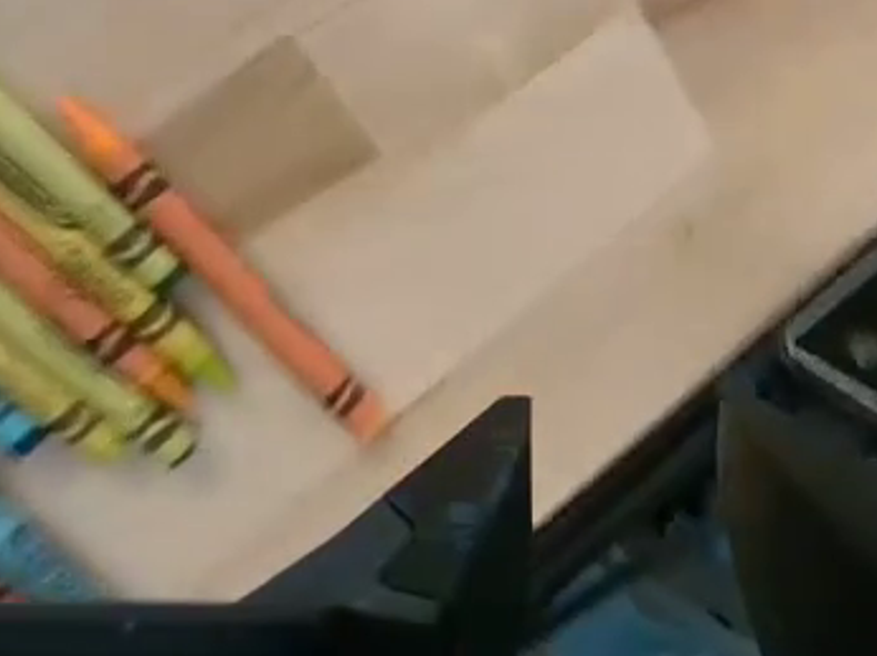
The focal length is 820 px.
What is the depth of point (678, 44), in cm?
19.7
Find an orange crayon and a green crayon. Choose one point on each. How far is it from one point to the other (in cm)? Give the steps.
Orange crayon: pixel (110, 153), depth ≈ 15.6 cm
Green crayon: pixel (36, 165), depth ≈ 15.3 cm
Gap in the image plane ≈ 1.3 cm
Depth gap = 15.6 − 15.3 = 0.3 cm
Straight-line distance = √(gap in the image plane² + depth gap²) = √(1.3² + 0.3²) = 1.3 cm
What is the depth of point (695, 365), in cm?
22.3
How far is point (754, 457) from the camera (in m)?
0.090
